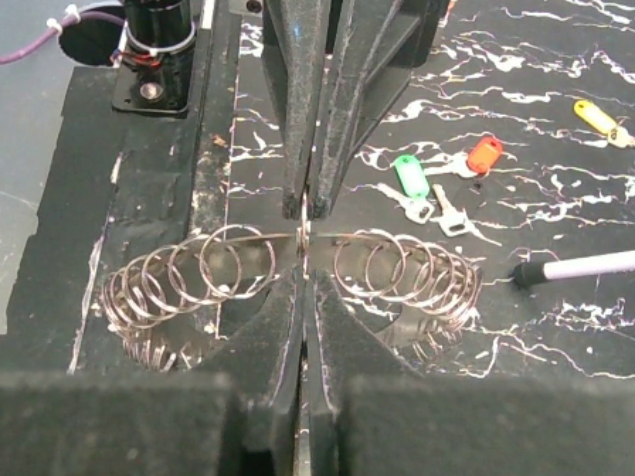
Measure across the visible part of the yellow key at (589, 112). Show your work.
Real size ≈ 4.7 cm
Endpoints: (576, 102), (613, 130)
Size in the image = √((613 − 576)² + (130 − 102)²) = 46 px
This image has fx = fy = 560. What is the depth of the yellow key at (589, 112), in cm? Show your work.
Distance = focal length × real size ÷ size in the image = 560 × 4.7 ÷ 46 = 57.2 cm
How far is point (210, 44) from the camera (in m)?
0.577
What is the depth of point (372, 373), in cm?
8.0
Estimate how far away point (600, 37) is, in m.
0.654
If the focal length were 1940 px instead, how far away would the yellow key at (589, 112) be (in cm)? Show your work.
Distance = focal length × real size ÷ size in the image = 1940 × 4.7 ÷ 46 = 198.2 cm
